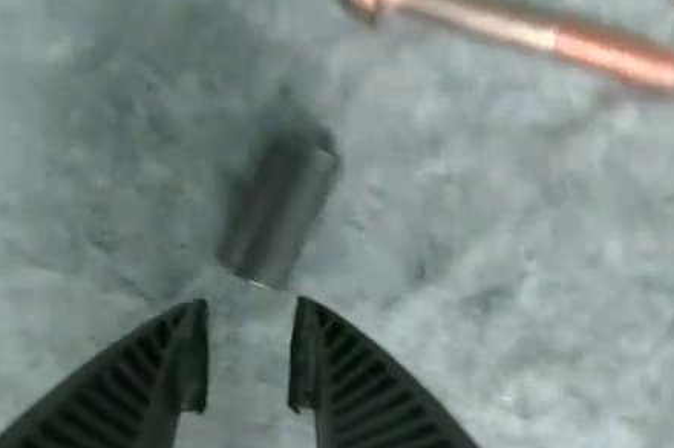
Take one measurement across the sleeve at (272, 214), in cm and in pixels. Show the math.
True size ≈ 4.0 cm
Opposite edges: (242, 278), (314, 127)
Size in pixels = √((314 − 242)² + (278 − 127)²) = 167 px
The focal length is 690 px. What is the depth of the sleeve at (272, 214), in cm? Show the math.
Depth = focal length × true size / size in pixels = 690 × 4.0 / 167 = 16.5 cm
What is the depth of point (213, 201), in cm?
17.1
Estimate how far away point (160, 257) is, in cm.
17.3
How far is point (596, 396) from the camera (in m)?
0.15
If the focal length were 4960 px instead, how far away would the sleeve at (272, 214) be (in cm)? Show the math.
Depth = focal length × true size / size in pixels = 4960 × 4.0 / 167 = 118.8 cm
